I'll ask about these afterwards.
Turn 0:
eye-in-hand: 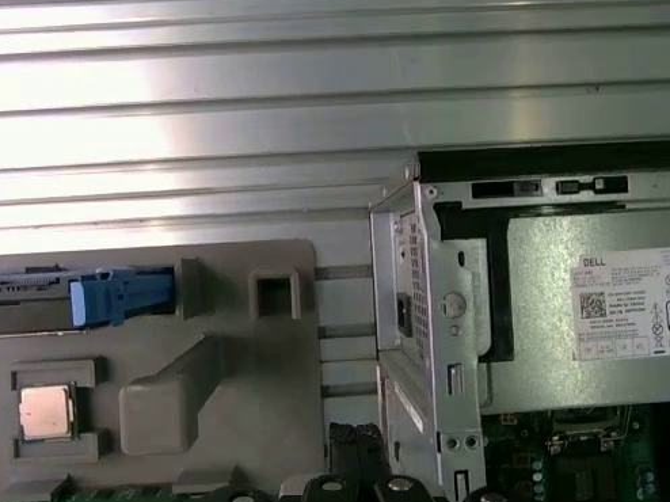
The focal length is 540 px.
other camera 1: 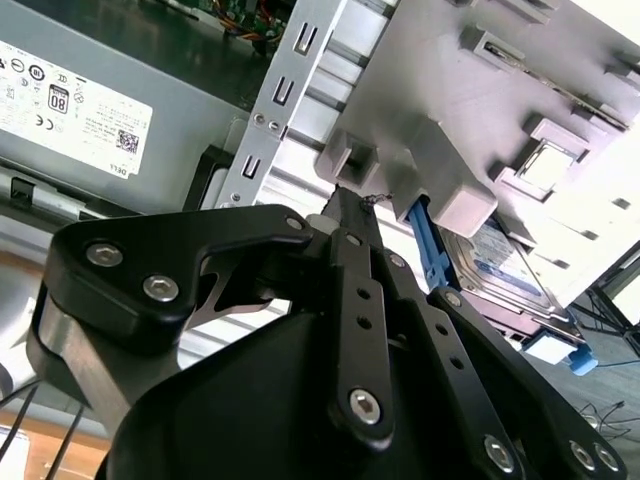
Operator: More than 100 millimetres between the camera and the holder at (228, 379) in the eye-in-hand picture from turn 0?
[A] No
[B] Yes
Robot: [B] Yes
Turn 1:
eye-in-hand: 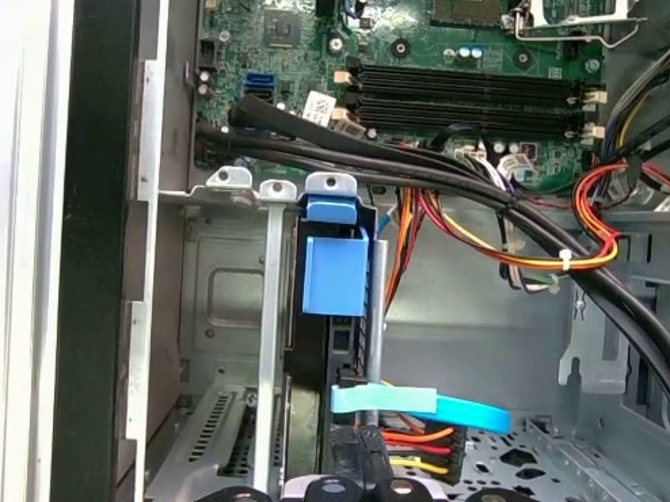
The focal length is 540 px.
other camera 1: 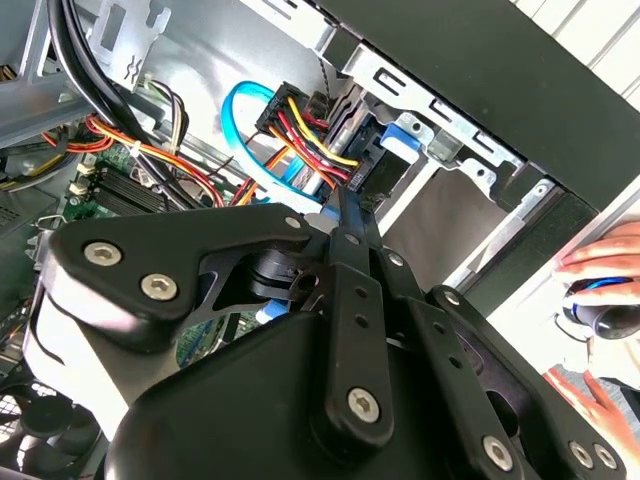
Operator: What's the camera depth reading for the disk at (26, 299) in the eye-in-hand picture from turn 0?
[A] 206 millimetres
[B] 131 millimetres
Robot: [A] 206 millimetres
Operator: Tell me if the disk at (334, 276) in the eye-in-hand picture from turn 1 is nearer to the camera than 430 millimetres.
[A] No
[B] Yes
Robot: [B] Yes
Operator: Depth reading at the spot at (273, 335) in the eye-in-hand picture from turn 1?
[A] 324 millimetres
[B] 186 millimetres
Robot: [B] 186 millimetres
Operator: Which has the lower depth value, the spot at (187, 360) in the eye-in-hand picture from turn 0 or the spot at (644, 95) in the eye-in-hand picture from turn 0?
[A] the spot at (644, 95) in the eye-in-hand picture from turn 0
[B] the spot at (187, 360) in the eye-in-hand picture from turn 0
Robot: [B] the spot at (187, 360) in the eye-in-hand picture from turn 0
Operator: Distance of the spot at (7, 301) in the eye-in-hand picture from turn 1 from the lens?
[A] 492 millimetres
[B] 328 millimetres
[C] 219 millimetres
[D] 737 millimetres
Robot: [B] 328 millimetres
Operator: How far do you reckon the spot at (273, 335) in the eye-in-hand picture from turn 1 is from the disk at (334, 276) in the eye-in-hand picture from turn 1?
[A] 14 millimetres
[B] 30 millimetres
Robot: [B] 30 millimetres
